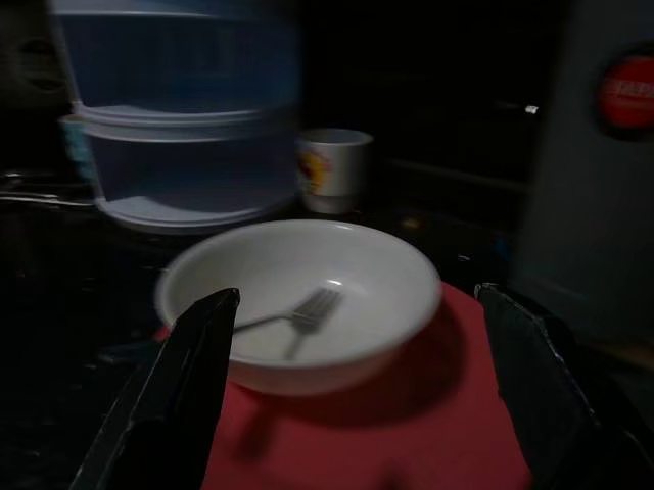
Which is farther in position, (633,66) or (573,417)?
(633,66)

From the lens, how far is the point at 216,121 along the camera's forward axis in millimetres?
390

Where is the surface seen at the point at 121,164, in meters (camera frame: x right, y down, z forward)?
(-0.228, -0.079, 0.455)

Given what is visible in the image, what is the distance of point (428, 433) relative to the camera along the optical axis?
0.607 feet

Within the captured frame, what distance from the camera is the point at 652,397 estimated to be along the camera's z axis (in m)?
0.25

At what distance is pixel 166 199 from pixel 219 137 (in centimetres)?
10.7

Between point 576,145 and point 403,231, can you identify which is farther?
point 403,231

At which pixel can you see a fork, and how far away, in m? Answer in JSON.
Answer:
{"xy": [307, 306], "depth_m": 0.265}

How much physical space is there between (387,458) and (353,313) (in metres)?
0.10

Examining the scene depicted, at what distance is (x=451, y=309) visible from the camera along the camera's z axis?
10.70 inches

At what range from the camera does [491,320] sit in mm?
101

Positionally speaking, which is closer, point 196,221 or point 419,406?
point 419,406

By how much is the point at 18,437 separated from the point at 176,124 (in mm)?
281

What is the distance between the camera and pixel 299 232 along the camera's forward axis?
30.2 centimetres

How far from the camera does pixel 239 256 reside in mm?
281

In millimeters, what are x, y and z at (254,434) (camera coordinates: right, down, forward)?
(-32, 88, 184)

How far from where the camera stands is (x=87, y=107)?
1.319 feet

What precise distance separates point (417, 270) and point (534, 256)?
0.11m
